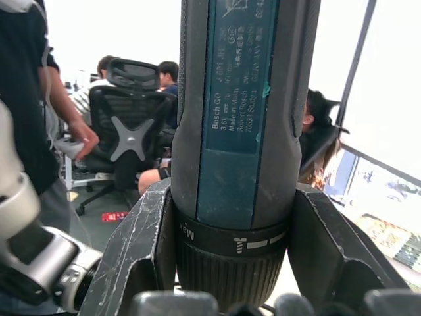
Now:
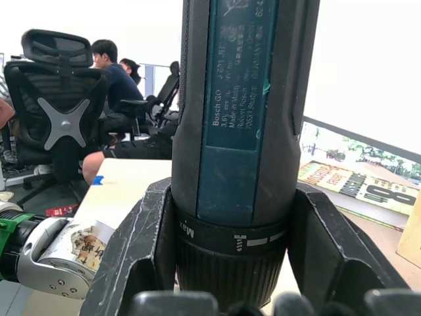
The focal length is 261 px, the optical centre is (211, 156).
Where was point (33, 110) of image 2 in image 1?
[104, 124]
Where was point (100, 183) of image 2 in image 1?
hidden
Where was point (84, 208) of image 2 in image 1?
hidden
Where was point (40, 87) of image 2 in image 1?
[114, 106]
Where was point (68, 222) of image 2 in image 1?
hidden
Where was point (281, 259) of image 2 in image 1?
on the gripper
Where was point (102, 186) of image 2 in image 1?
hidden
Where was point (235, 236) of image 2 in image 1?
moved
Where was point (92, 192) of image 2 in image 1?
hidden
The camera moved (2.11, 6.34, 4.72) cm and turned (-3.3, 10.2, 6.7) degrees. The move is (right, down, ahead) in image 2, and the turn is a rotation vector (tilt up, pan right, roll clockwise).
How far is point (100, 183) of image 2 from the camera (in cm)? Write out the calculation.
Match in image 1: hidden, so can't triangulate
Depth by eye ≈ 51.4 cm
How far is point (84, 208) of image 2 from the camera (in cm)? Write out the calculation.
Match in image 1: hidden, so can't triangulate
Depth by eye ≈ 42.6 cm
